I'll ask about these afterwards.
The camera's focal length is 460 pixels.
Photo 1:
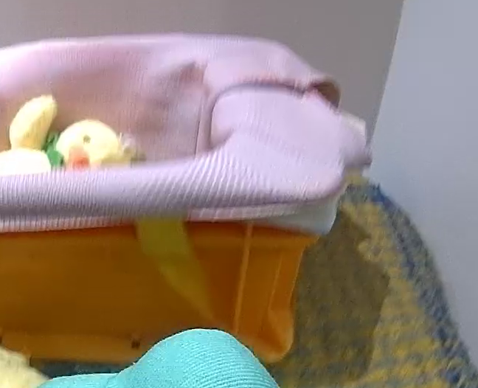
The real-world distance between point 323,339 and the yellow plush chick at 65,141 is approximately 23.0 cm.
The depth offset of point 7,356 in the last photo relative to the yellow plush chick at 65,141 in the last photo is -8.4 cm.
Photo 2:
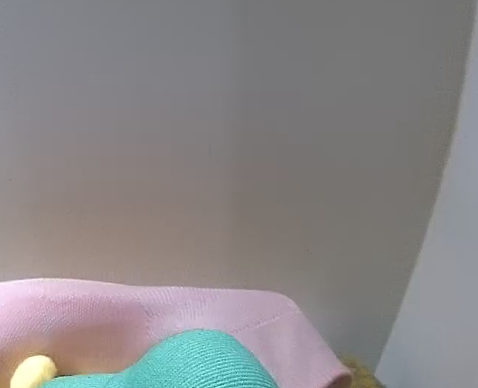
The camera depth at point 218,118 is 37.8 cm.
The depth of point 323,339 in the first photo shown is 30.0 cm.
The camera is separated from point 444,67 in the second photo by 34.5 cm.
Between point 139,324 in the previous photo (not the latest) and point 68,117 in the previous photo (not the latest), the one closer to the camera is point 139,324 in the previous photo (not the latest).
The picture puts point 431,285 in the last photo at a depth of 43.8 cm.
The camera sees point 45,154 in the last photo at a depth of 38.8 cm.
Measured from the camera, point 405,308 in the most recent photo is 46.7 cm away.
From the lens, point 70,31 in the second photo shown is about 34.2 cm away.
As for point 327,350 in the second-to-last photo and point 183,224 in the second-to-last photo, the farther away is point 327,350 in the second-to-last photo.
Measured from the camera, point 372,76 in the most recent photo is 35.2 cm away.
